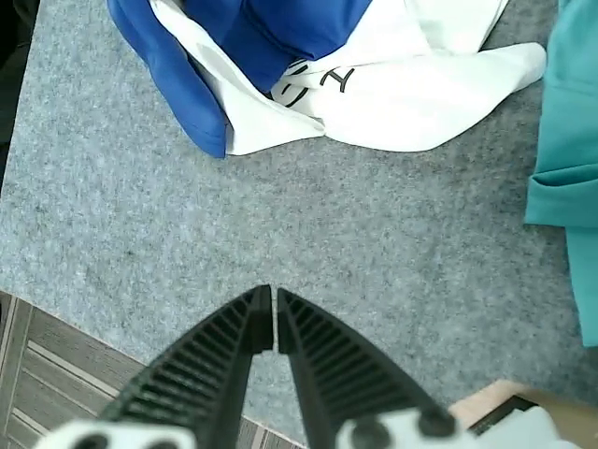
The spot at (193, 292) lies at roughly 31.2 centimetres from the camera.
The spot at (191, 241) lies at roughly 31.3 centimetres from the camera.
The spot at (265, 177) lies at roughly 29.1 centimetres from the camera.
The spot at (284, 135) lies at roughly 27.7 centimetres from the camera.
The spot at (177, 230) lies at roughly 31.8 centimetres from the camera.
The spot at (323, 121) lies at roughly 26.1 centimetres from the camera.
